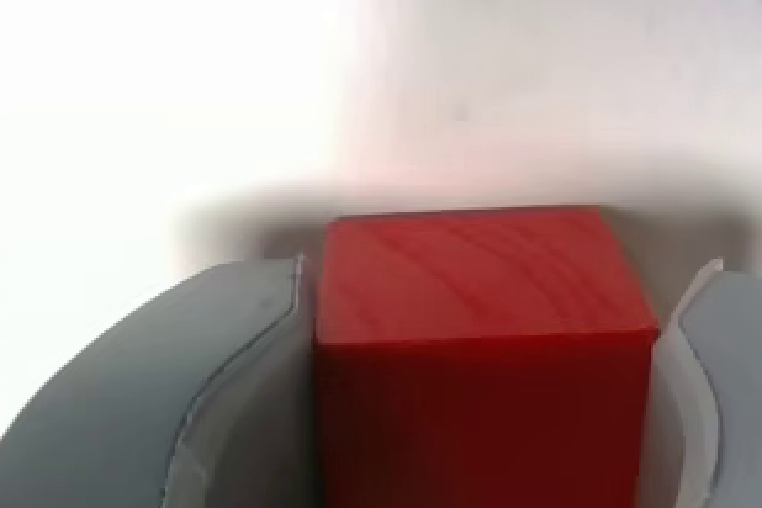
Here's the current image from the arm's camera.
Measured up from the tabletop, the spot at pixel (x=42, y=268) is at 0.0 centimeters.
